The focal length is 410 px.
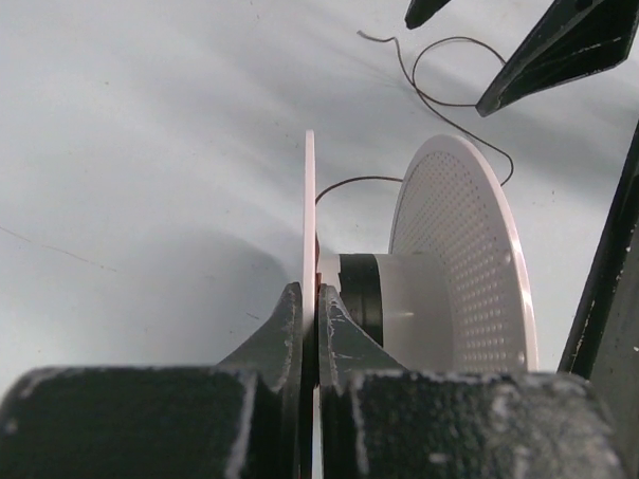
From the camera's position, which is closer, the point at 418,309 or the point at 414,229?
the point at 418,309

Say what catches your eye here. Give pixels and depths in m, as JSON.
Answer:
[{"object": "spool", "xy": [457, 262], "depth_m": 0.166}]

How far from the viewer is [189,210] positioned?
0.34 metres

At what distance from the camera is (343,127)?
38.8 cm

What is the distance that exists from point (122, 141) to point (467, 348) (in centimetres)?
33.0

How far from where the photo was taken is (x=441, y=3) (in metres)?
0.29

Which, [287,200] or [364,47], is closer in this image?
[287,200]

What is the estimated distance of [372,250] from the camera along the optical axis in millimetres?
350

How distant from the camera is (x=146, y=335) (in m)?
0.31

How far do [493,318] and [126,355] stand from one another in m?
0.27

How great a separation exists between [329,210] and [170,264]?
0.14 m

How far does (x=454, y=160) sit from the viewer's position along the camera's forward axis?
16.7 centimetres

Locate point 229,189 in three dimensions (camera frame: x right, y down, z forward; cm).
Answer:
(-7.8, -4.3, 35.4)

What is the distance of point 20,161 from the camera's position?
341 millimetres

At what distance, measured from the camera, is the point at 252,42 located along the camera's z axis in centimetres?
40.9

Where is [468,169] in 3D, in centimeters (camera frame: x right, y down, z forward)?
(5.6, -2.6, 15.5)

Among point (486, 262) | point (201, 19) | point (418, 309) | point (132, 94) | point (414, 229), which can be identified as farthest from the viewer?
point (201, 19)

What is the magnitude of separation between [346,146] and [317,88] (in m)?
0.07
